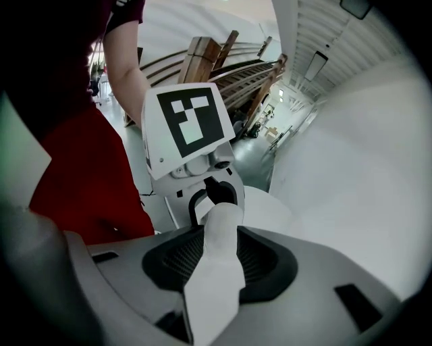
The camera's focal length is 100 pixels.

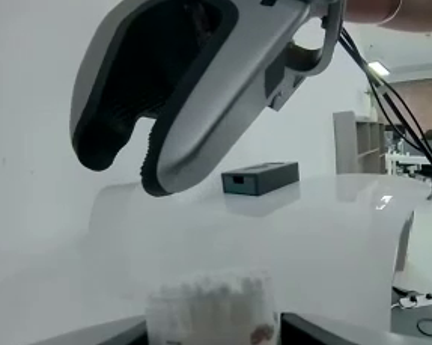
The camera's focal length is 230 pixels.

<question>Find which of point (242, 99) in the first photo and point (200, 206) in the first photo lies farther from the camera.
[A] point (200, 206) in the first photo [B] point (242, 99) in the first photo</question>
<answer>[B]</answer>
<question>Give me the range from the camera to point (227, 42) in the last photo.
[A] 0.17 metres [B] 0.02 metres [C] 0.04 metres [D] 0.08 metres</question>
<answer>[D]</answer>
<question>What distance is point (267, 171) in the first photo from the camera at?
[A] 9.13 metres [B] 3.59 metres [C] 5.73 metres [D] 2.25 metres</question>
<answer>[D]</answer>
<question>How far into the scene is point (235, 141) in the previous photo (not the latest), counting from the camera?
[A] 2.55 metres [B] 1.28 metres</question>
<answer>[A]</answer>
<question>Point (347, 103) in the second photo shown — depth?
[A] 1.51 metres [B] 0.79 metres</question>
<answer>[A]</answer>
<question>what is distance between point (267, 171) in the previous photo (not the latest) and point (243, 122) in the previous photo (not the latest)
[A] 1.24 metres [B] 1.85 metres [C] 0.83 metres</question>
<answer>[A]</answer>
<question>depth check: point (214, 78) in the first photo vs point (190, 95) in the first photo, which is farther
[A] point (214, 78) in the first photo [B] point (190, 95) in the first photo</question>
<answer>[A]</answer>
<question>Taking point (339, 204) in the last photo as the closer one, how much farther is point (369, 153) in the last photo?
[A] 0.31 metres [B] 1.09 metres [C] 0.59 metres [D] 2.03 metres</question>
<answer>[B]</answer>
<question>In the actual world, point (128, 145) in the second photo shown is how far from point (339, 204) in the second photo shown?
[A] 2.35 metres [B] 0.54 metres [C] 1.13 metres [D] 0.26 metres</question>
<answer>[B]</answer>
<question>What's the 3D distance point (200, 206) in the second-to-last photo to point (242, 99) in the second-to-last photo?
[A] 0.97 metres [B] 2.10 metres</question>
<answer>[B]</answer>
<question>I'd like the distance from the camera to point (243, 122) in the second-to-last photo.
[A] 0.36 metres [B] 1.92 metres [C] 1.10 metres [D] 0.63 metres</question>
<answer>[B]</answer>
